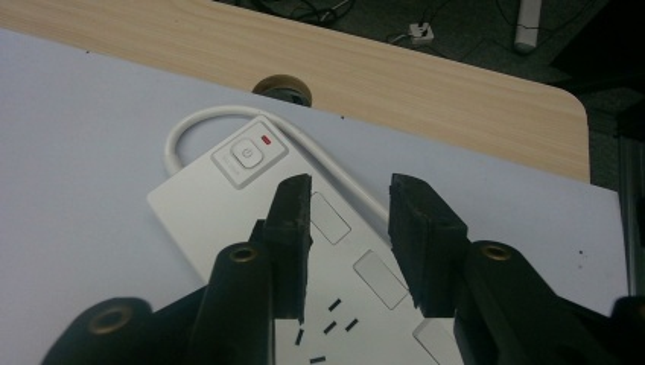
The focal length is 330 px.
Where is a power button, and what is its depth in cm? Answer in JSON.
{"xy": [247, 152], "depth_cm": 19.3}
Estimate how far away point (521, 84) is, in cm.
28.2
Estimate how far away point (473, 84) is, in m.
0.28
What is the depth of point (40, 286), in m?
0.19
